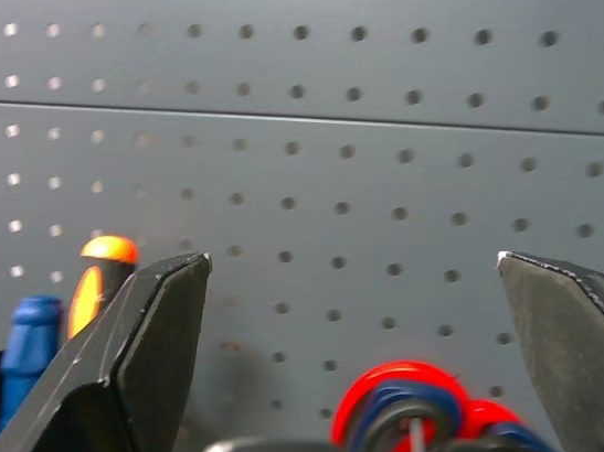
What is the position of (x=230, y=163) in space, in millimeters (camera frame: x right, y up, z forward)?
(-32, 28, 199)

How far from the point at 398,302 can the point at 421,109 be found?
0.082m

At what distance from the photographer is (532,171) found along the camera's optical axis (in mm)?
168

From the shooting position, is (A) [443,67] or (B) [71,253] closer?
(A) [443,67]

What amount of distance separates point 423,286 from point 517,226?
0.148ft

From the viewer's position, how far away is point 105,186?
0.217 m

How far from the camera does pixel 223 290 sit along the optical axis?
8.16 inches

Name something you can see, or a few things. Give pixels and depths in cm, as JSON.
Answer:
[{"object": "orange-tipped handle", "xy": [103, 282], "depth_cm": 18.8}]

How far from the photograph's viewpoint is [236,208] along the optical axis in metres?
0.201

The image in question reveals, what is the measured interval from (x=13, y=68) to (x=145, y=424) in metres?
0.225

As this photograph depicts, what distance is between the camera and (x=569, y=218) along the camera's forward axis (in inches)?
6.58

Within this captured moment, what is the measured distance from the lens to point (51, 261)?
0.230 metres

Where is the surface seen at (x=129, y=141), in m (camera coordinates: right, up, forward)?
(-0.082, 0.040, 0.211)

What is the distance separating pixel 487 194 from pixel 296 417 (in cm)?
13.3

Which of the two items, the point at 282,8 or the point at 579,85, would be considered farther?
the point at 282,8

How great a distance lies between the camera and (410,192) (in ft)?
0.594

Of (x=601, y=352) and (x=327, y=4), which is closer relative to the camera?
(x=601, y=352)

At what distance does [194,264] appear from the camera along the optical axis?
0.319 ft
